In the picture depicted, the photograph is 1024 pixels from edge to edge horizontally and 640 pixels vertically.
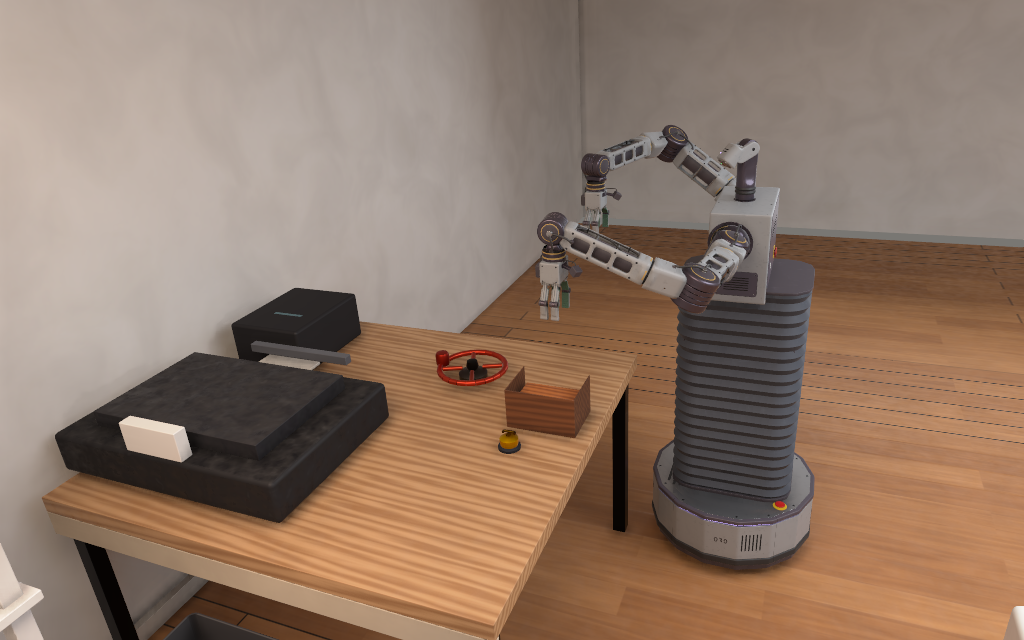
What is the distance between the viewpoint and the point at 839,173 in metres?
5.924

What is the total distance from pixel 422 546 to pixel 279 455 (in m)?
0.475

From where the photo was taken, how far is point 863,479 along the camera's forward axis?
3071 mm

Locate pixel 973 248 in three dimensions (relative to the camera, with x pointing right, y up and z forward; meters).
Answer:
(3.527, 0.546, 5.506)

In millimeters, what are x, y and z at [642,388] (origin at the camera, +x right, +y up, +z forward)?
(704, -370, 3887)

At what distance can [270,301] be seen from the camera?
2.822 metres

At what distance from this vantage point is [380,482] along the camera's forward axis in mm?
2001

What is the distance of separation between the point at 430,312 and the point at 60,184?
235.7cm

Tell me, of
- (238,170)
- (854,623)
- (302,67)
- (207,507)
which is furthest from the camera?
(302,67)

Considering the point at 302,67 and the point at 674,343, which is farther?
the point at 674,343

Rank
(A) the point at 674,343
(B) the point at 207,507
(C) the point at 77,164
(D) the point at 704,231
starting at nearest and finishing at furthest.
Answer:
1. (B) the point at 207,507
2. (C) the point at 77,164
3. (A) the point at 674,343
4. (D) the point at 704,231

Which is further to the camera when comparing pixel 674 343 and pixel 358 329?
pixel 674 343

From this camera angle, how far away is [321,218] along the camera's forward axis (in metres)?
3.234

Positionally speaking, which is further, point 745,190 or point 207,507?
point 745,190

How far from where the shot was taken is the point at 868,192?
5.898 m

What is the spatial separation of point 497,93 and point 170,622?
362.3 cm

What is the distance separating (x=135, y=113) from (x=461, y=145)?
233.9 centimetres

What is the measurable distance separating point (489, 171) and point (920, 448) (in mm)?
3001

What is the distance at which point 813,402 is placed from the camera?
365.2cm

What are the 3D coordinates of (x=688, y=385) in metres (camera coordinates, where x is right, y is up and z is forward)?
(0.619, -0.230, 2.528)

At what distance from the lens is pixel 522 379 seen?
7.532ft

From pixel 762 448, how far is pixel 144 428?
1949mm

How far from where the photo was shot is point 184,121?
8.151 ft
